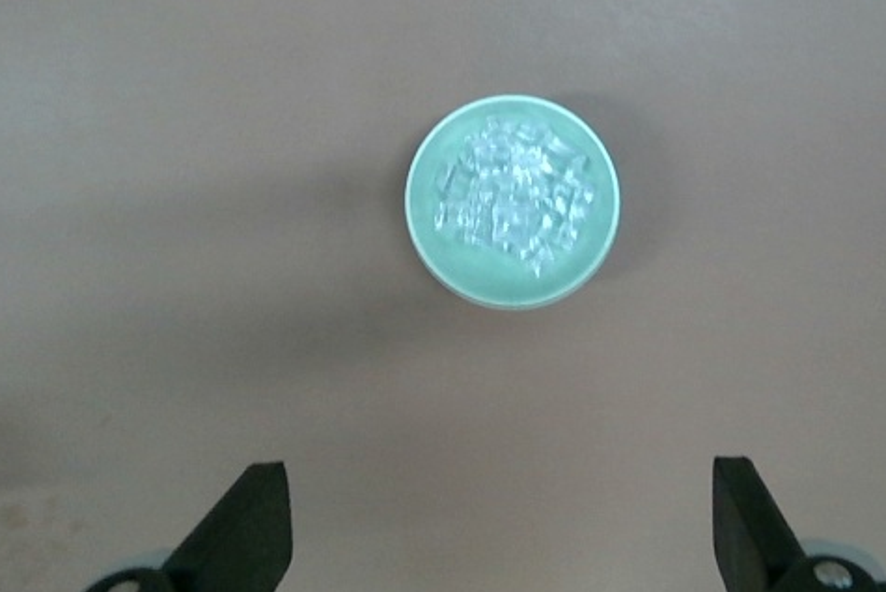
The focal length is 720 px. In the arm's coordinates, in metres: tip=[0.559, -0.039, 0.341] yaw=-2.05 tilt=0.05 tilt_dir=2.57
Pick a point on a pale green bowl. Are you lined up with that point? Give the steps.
Pale green bowl: at (489, 277)
Where the gripper would land: (530, 218)
Error right in the image ≈ -0.028 m
Error up in the image ≈ -0.038 m
Image right, in the arm's axes = (cos(yaw), sin(yaw)) = (cos(-2.05), sin(-2.05)) = (-0.461, -0.887)
Image up, in the arm's axes = (-sin(yaw), cos(yaw)) = (0.887, -0.461)
Move = error right × image right + error up × image up = -0.028 × (-0.461, -0.887) + (-0.038) × (0.887, -0.461) = (-0.021, 0.042) m
Goal = tip + move = (0.559, -0.039) + (-0.021, 0.042) = (0.538, 0.003) m
Distance to move = √((-0.021)² + 0.042²) = 0.047 m
Lined up (within 0.02 m)? 0.047 ≥ 0.02, so no
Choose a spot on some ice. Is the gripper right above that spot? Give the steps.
Ice: at (517, 189)
Where the gripper would land: (530, 218)
Error right in the image ≈ -0.007 m
Error up in the image ≈ 0.020 m
Image right, in the arm's axes = (cos(yaw), sin(yaw)) = (cos(-2.05), sin(-2.05)) = (-0.461, -0.887)
Image up, in the arm's axes = (-sin(yaw), cos(yaw)) = (0.887, -0.461)
Move = error right × image right + error up × image up = -0.007 × (-0.461, -0.887) + 0.020 × (0.887, -0.461) = (0.021, -0.003) m
Goal = tip + move = (0.559, -0.039) + (0.021, -0.003) = (0.580, -0.042) m
Distance to move = √(0.021² + (-0.003)²) = 0.021 m
Lined up (within 0.02 m)? 0.021 ≥ 0.02, so no
